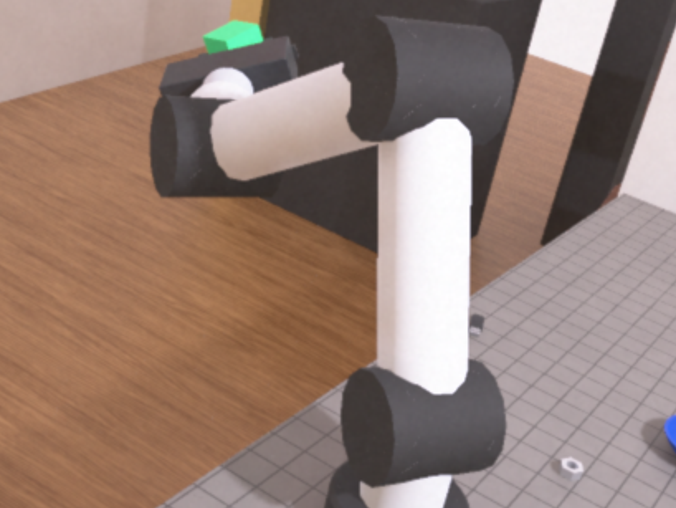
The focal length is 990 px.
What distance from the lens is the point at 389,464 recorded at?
0.676m

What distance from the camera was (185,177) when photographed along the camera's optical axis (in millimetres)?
818

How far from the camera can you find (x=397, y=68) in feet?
2.139

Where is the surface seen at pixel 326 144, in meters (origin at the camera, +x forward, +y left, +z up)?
(0.753, 0.008, 0.082)

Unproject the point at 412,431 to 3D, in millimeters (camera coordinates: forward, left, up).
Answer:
(675, -51, -122)

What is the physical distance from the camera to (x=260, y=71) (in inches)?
37.74

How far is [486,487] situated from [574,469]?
9.6 centimetres

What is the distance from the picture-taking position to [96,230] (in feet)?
9.241

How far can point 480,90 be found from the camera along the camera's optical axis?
682 mm

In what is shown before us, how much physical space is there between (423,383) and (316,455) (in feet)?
0.611

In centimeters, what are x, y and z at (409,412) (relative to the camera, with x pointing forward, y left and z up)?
(67.6, -4.9, -11.0)

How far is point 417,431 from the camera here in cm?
67.6

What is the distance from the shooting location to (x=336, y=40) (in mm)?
2894

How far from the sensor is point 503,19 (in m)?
2.759
